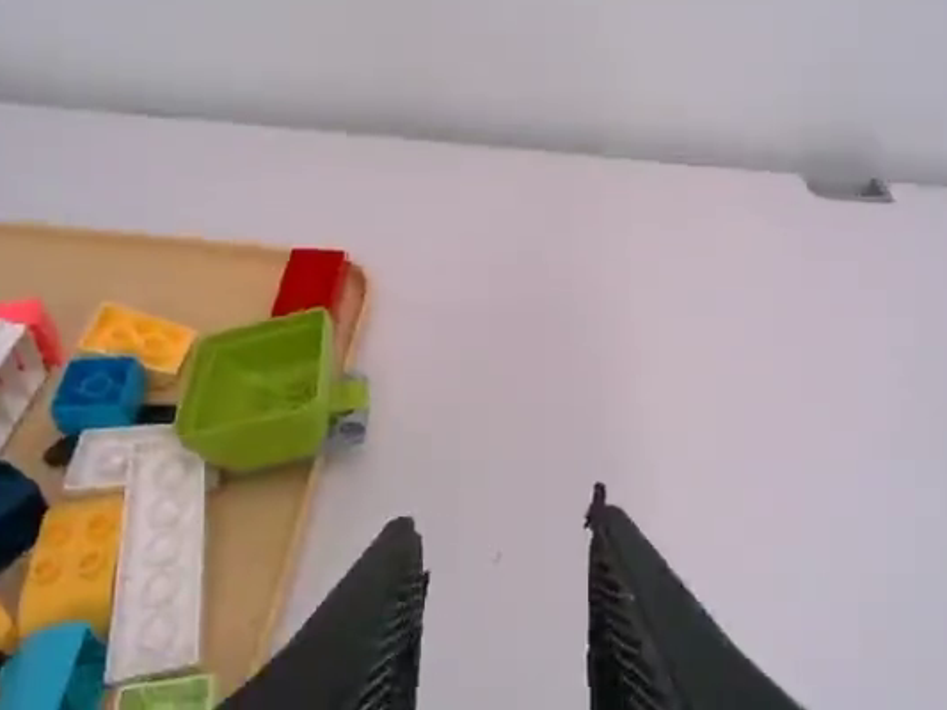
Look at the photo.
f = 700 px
### hmm, the long white block near (x=159, y=574)... left of my hand or right?
left

### hmm, the yellow block near (x=70, y=565)... left of my hand or right?
left

### How far forward of the tool tip is the long white block near (x=159, y=574), along the tool axis in centimeters? Number only.
12.5

### Estimate how much forward motion is left before the fingertips draw even with the yellow block near (x=70, y=565). (in centimeters) Number only.
12.6

